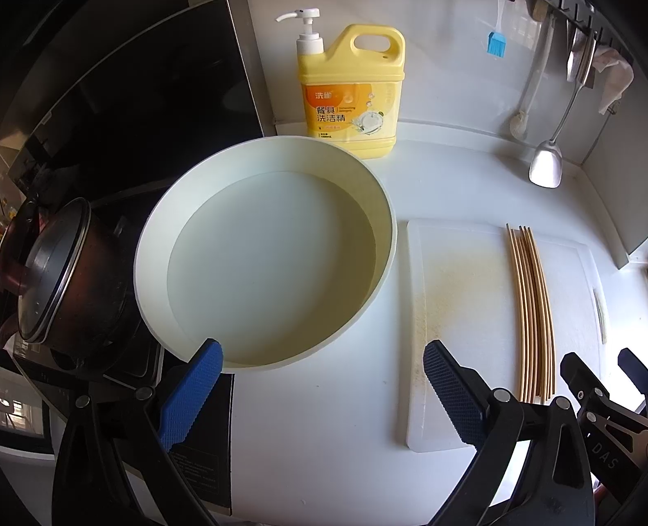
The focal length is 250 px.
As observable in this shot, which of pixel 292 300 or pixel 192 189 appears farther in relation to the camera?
pixel 192 189

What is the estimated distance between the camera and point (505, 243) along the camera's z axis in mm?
278

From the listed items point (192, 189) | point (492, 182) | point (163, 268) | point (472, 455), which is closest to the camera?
point (472, 455)

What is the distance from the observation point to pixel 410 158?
1.241ft

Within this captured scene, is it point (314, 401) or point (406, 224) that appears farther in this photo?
point (406, 224)

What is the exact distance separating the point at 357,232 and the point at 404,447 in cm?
24.2

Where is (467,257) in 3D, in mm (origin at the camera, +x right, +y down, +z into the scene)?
(176, -8, 273)

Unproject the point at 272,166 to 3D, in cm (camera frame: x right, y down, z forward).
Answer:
(-7.2, -13.7, 33.3)

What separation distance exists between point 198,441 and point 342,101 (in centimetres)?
44.9

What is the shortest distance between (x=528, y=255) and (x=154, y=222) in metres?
0.495

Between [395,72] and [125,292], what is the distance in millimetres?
423

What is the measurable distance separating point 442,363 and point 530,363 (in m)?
0.231

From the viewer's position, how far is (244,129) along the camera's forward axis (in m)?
0.327

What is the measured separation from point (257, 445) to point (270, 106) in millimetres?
483

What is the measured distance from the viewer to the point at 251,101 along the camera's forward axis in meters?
0.285

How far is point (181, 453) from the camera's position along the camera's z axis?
0.623 ft

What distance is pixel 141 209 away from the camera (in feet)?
1.268

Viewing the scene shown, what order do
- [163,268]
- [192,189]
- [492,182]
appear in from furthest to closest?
[492,182] > [192,189] > [163,268]

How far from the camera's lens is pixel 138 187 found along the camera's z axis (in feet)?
1.334

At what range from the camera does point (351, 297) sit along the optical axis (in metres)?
0.250

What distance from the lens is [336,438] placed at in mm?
205

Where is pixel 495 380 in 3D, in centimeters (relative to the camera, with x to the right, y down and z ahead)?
(18.4, 12.5, 20.1)

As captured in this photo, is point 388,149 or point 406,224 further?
point 388,149
